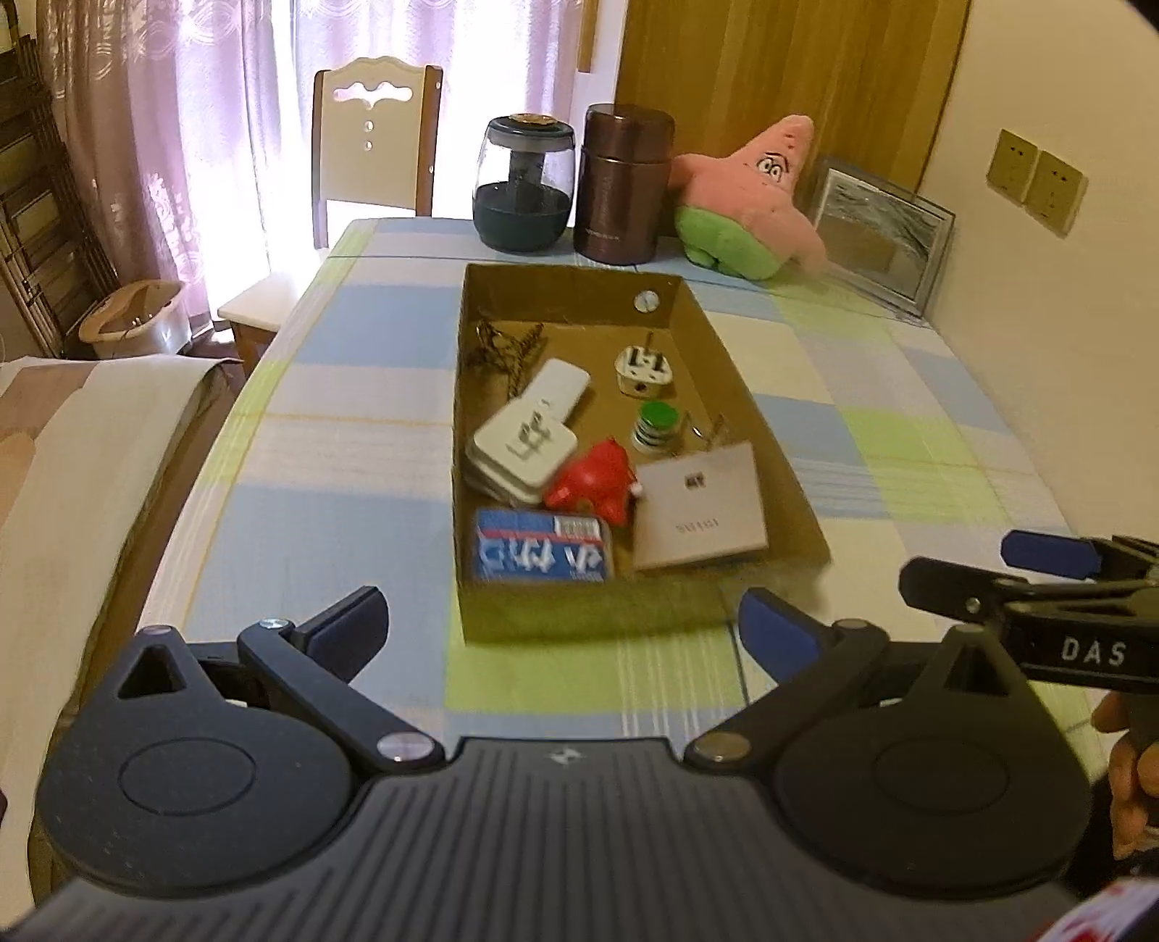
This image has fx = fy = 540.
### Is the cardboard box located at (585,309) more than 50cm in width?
no

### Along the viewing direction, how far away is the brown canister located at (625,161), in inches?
about 22.0in

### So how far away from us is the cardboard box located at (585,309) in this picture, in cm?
about 52.4cm

